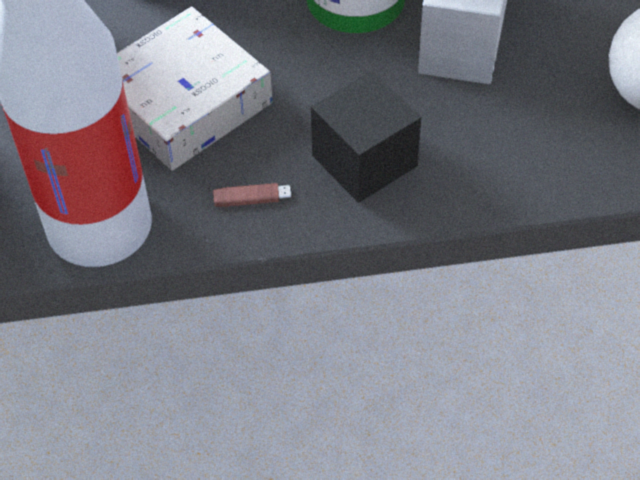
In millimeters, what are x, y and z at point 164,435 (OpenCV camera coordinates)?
(-189, 237, 1513)

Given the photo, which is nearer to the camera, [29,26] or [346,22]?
[29,26]

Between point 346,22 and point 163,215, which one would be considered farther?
point 346,22

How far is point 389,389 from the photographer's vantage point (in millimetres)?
1544

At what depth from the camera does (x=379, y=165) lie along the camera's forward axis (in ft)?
2.300

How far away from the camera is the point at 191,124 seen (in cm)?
71.5

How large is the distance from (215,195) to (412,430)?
0.856m

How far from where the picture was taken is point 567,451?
1.492 metres

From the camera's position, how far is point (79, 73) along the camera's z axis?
1.895 feet

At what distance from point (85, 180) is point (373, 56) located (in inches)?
9.06

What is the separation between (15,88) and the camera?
580 mm

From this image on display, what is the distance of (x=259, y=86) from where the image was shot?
0.739 m

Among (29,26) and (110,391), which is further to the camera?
(110,391)

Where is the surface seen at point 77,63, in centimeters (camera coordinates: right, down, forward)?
(-11.2, -8.1, 57.5)

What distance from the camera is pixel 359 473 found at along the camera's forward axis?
148.0 cm

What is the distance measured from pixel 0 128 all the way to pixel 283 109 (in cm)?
17.1

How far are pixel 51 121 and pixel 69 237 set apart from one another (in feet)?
0.321

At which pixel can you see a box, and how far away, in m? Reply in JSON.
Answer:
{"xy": [189, 87], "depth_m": 0.730}
